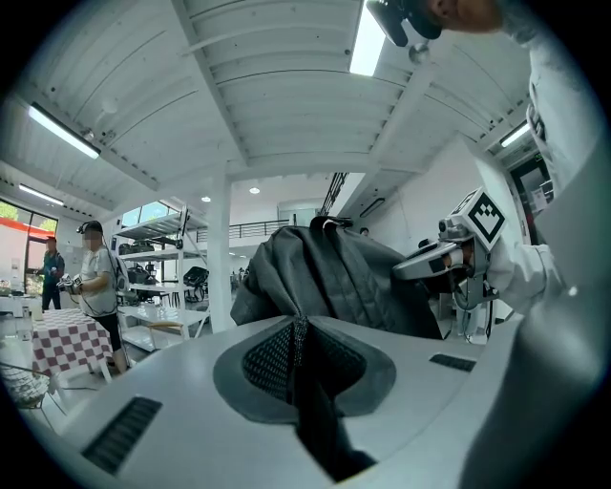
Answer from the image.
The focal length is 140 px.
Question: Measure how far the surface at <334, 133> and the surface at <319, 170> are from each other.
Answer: 2.0ft.

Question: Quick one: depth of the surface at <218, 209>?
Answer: 5.9ft.

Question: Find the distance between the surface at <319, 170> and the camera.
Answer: 6.9ft.

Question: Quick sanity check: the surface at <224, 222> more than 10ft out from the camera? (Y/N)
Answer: N.

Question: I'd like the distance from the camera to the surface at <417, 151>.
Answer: 6.1ft.

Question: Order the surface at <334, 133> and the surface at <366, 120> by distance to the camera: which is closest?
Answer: The surface at <366, 120>.

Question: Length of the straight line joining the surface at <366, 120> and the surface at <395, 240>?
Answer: 9.8ft.

